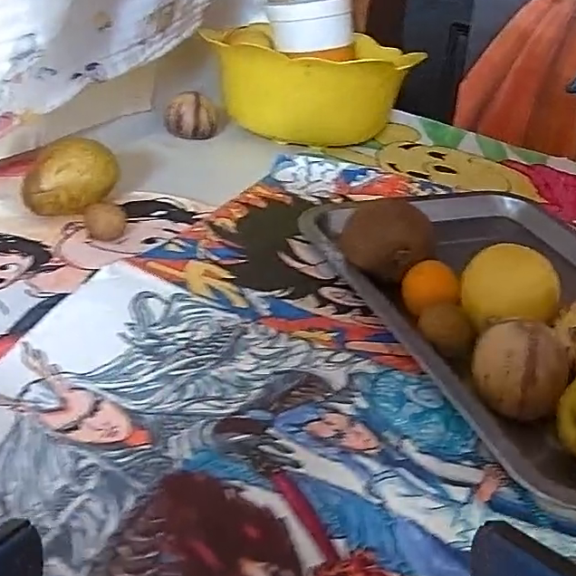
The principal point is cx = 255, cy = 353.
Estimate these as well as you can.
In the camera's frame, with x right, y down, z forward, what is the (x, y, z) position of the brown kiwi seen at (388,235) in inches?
(3.0, -2.9, 15.0)

